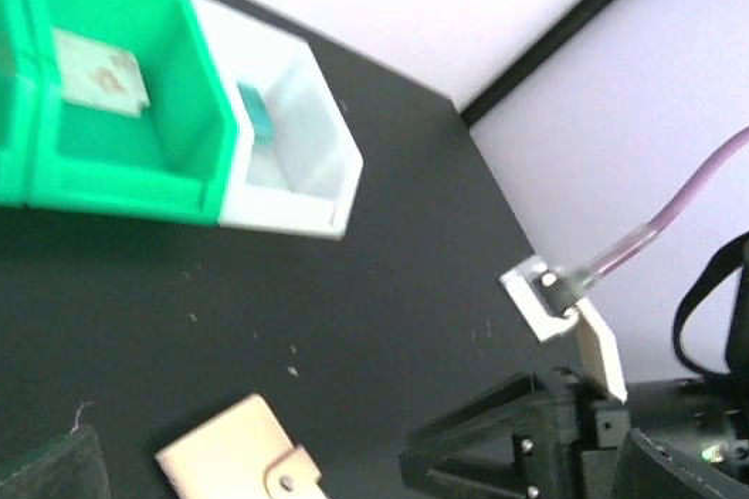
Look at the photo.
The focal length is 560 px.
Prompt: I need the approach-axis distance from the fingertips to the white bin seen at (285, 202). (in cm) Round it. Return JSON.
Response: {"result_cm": 33}

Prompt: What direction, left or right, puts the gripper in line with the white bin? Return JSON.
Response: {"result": "left"}

